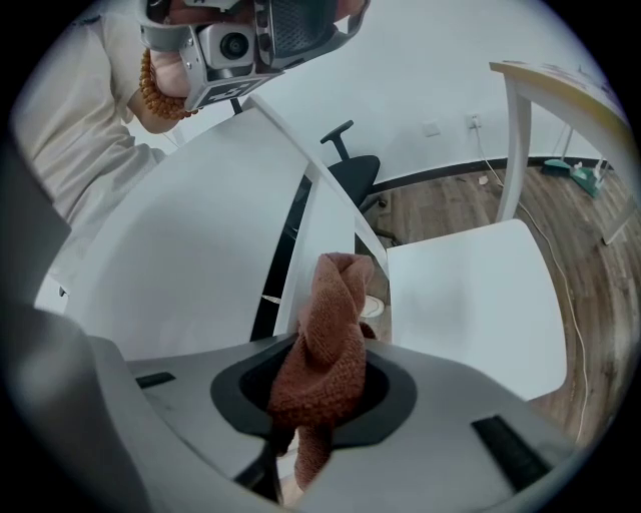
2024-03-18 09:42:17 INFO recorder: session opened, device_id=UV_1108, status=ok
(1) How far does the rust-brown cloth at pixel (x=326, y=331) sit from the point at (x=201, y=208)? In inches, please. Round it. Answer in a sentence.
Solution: Between the point at (x=201, y=208) and the rust-brown cloth at pixel (x=326, y=331), the distance is 4 inches.
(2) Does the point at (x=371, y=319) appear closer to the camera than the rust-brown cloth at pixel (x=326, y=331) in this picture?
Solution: no
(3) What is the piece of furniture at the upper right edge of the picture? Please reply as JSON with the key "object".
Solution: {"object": "table"}
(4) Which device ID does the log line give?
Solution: UV_1108
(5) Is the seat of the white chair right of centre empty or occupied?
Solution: Empty
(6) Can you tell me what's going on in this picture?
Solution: A gripper holds a reddish-brown cloth near white chairs in a room with a wood-look floor, while a person in a light top wearing a beaded bracelet is beside it at the upper left.
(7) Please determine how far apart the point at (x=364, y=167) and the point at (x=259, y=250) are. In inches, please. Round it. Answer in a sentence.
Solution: Going straight from the point at (x=364, y=167) to the point at (x=259, y=250) covers 28 inches.
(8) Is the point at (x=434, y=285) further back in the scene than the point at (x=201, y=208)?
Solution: yes
